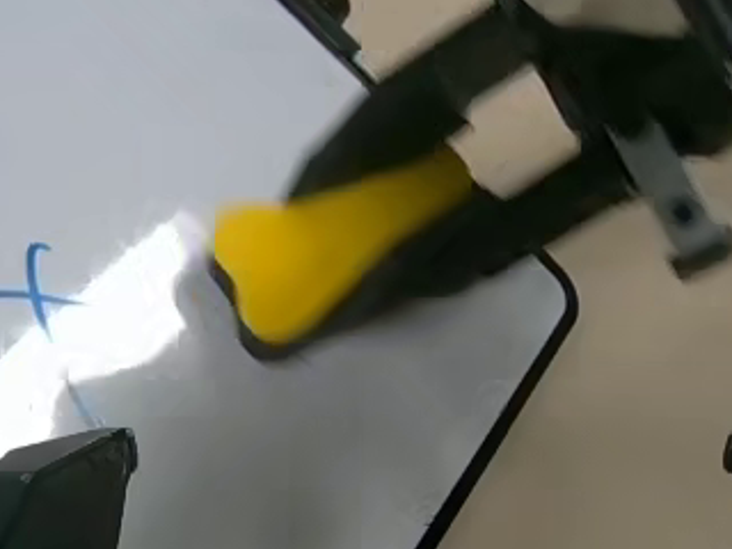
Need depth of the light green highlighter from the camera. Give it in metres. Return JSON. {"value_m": null}
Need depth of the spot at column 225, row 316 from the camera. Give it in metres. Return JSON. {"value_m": 0.221}
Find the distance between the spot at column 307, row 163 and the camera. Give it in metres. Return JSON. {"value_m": 0.213}
